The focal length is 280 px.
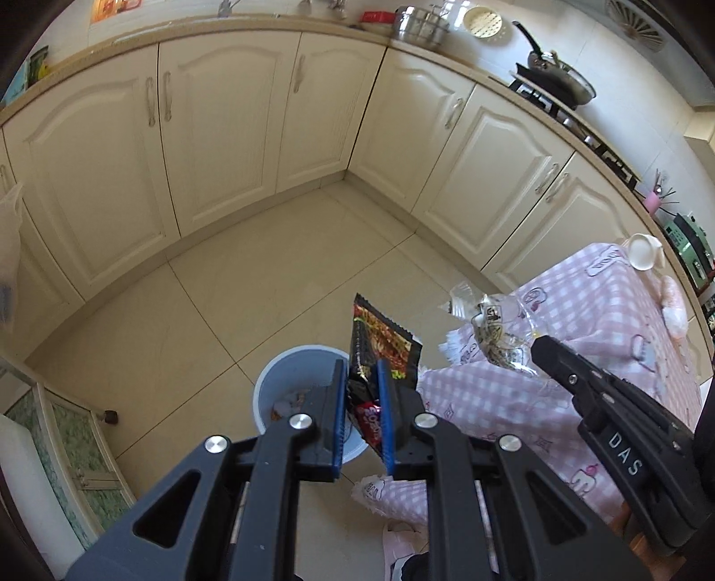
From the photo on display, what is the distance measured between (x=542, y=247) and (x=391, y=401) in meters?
1.064

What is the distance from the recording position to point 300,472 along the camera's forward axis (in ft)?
0.203

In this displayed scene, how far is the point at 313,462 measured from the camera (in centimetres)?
6.2

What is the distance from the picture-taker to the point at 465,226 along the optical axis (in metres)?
1.066

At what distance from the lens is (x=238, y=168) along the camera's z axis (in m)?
0.811

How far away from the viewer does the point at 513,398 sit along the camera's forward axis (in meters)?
0.261

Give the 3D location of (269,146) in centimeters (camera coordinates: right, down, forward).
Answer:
(-32.2, -54.3, 83.8)

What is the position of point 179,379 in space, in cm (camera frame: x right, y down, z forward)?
(-52.9, 23.8, 65.8)

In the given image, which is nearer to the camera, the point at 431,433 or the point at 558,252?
the point at 431,433

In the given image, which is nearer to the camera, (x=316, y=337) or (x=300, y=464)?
(x=300, y=464)

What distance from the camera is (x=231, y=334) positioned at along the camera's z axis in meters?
0.783

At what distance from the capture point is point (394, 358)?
0.504 feet

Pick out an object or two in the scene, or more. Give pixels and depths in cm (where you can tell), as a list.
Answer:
- clear crinkled wrapper [491, 326]
- pink checked cloth [593, 339]: 18.8 cm
- dark red snack wrapper [379, 344]: 15.2 cm
- tipped white cup [643, 252]
- pale blue trash bin [291, 393]: 71.7 cm
- tiled floor [178, 313]: 76.0 cm

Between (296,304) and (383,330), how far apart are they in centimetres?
77.7

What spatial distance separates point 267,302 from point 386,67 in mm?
1054

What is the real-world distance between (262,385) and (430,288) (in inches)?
31.63

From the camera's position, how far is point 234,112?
61.7 cm

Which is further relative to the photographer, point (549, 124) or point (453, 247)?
point (453, 247)
